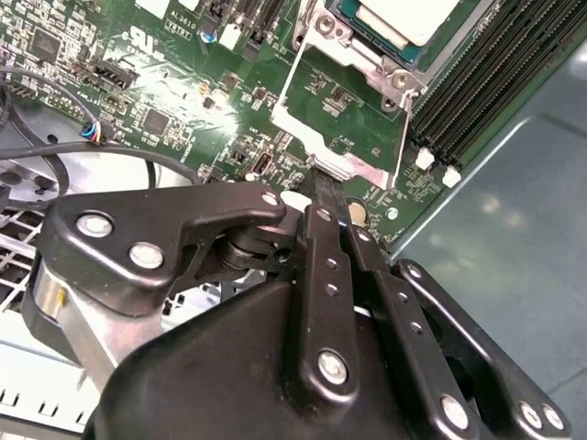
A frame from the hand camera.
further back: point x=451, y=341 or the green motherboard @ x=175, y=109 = the green motherboard @ x=175, y=109
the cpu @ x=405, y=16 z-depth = 16 centimetres
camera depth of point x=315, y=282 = 8 centimetres
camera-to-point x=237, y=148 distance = 20 centimetres
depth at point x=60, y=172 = 19 centimetres
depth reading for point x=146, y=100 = 19 centimetres
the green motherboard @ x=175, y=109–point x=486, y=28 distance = 16 centimetres
